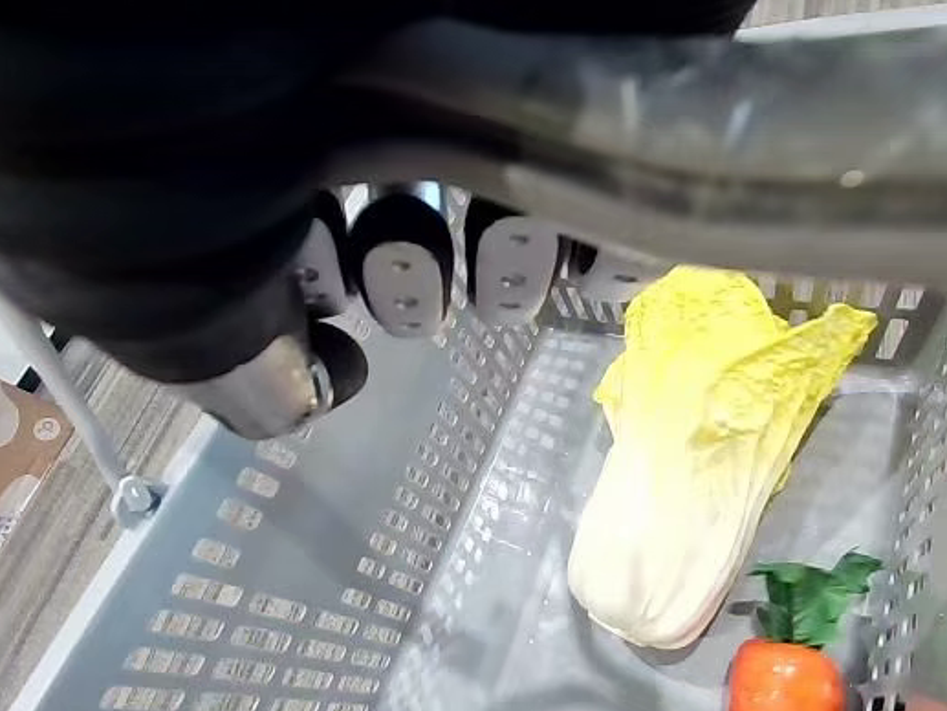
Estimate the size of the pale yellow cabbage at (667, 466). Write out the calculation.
Actual size ≈ 17.8 cm
Endpoints: (589, 610), (762, 296)
Size in pixels = √((762 - 589)² + (610 - 296)²) = 359 px
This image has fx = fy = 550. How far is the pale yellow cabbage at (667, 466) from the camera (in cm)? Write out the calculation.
Distance = focal length × actual size / size in pixels = 550 × 17.8 / 359 = 27.3 cm
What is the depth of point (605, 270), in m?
0.092
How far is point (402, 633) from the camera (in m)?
0.320
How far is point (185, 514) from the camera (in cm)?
18.9
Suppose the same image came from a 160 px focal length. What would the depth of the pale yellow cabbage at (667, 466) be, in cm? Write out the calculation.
Distance = focal length × actual size / size in pixels = 160 × 17.8 / 359 = 7.9 cm
